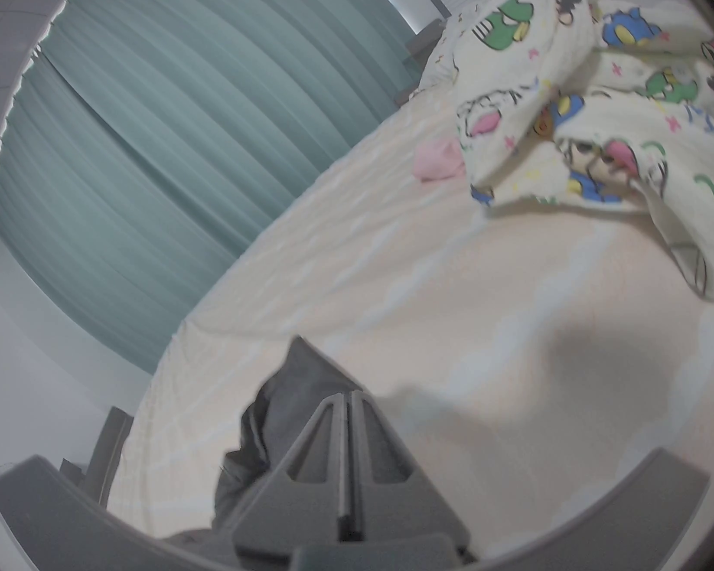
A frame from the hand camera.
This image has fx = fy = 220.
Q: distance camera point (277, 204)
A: About 116.9 cm.
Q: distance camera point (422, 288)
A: About 14.8 cm.
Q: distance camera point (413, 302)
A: About 14.6 cm.
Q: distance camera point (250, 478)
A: About 11.2 cm.
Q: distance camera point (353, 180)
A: About 44.2 cm.
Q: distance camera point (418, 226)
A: About 19.4 cm.
